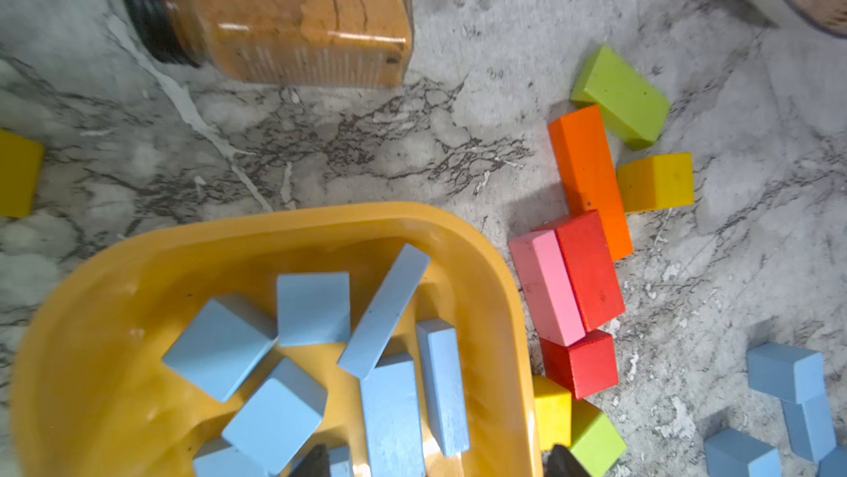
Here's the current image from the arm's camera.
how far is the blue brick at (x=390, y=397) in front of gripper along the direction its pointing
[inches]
Close to 2.4 inches.
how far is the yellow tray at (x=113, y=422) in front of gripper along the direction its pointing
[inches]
Close to 0.9 inches.
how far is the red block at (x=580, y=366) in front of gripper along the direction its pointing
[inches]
Close to 3.2 inches.
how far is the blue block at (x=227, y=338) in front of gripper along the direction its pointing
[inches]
Close to 1.8 inches.
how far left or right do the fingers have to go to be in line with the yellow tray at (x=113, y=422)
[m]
About 0.116 metres left, I think.
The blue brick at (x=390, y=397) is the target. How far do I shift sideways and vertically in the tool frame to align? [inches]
Shift 0.8 inches left and 1.6 inches down.
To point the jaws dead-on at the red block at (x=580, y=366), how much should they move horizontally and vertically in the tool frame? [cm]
The gripper should go 8.1 centimetres right and 3.9 centimetres down.
